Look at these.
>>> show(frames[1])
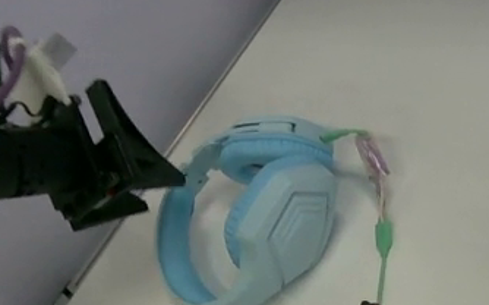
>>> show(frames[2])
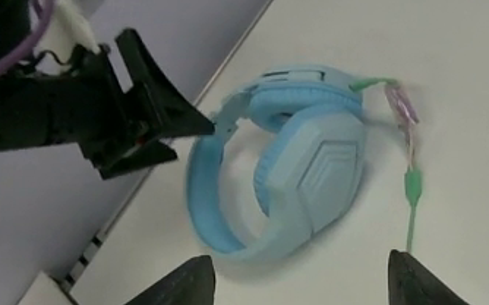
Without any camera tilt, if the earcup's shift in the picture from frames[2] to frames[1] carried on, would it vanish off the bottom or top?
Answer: bottom
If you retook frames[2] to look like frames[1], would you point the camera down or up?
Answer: up
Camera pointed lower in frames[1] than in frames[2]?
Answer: no
